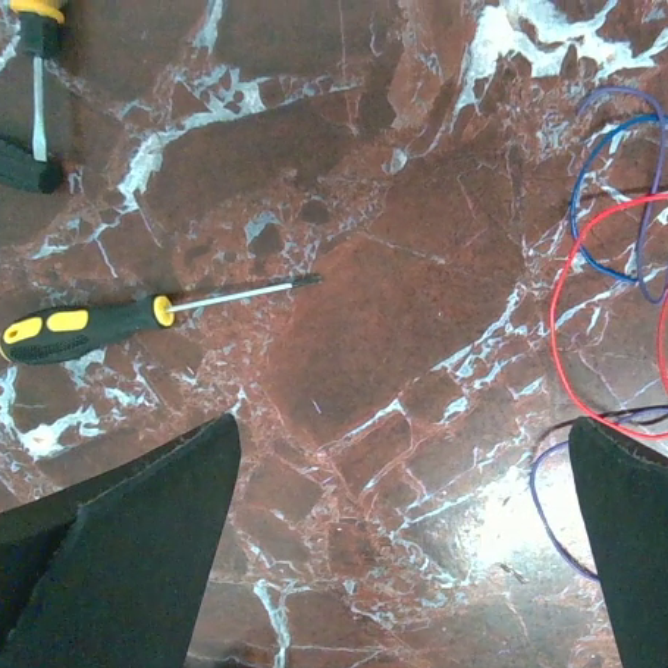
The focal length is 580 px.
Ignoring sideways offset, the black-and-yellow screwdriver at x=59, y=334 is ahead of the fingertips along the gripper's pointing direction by 0.09m.
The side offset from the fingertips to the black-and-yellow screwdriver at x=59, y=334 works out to 0.15m to the left.
